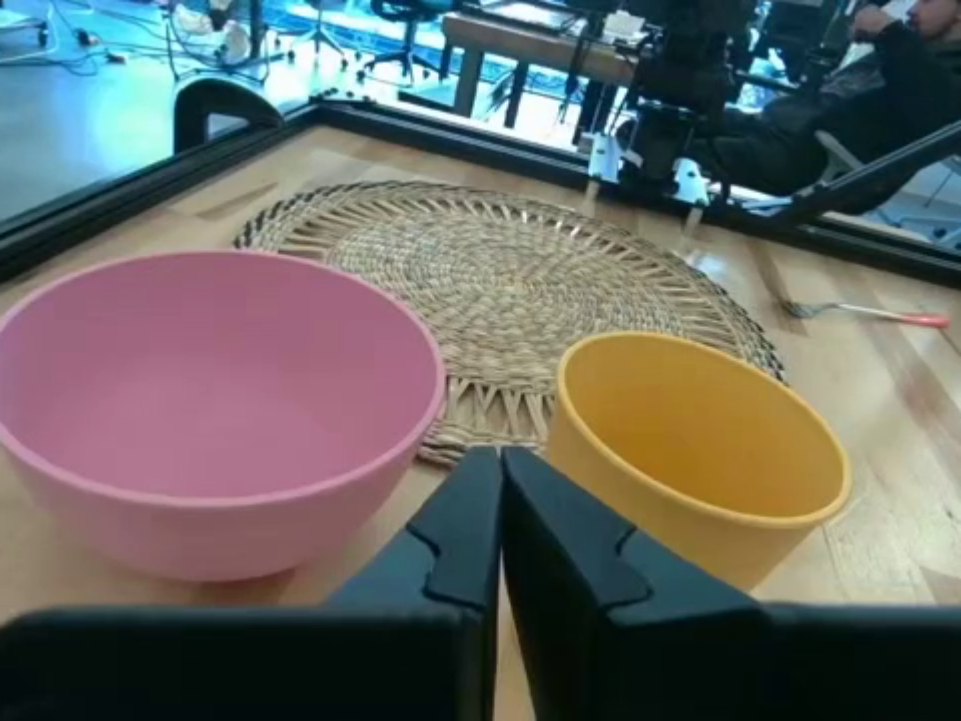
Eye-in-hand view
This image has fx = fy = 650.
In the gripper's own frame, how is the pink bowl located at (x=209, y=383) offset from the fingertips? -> 11.3 centimetres left, then 4.8 centimetres down, then 16.6 centimetres forward.
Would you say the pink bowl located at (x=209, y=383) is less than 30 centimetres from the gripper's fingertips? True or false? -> True.
